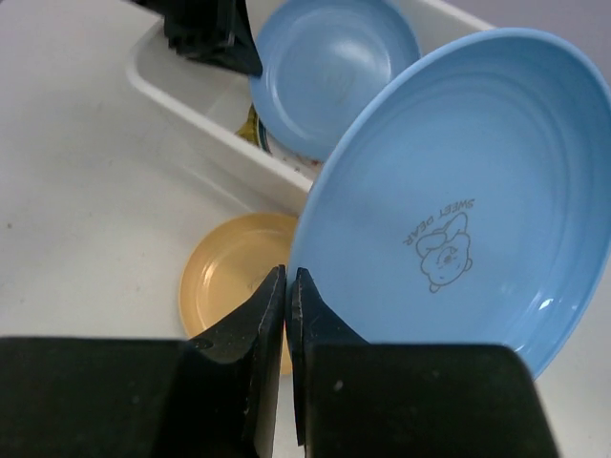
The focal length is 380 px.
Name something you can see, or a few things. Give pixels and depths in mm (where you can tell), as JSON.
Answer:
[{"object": "orange-yellow plate", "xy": [229, 277], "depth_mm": 472}, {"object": "white plastic bin", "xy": [191, 105]}, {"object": "blue plate", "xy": [329, 67], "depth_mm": 428}]

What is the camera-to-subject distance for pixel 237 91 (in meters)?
0.537

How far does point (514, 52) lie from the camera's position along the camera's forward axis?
15.7 centimetres

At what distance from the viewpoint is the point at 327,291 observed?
17.1 cm

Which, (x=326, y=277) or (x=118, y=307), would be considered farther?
(x=118, y=307)

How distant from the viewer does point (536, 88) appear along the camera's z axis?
0.175 meters

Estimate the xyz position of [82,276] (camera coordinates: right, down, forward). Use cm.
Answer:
(-28.5, 5.3, 47.3)

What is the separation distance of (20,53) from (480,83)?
69.9 cm

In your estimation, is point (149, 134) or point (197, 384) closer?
point (197, 384)

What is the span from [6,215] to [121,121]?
19.8cm

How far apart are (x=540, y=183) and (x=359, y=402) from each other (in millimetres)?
225

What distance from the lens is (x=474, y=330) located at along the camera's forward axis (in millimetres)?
228

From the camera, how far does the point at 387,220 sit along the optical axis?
0.583 ft

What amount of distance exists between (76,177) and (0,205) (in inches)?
4.12

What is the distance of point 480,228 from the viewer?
0.675ft

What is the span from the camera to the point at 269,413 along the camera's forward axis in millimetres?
72

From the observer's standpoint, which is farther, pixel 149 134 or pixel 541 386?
pixel 149 134

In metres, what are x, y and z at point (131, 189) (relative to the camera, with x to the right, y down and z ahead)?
(-0.238, -0.062, 0.507)
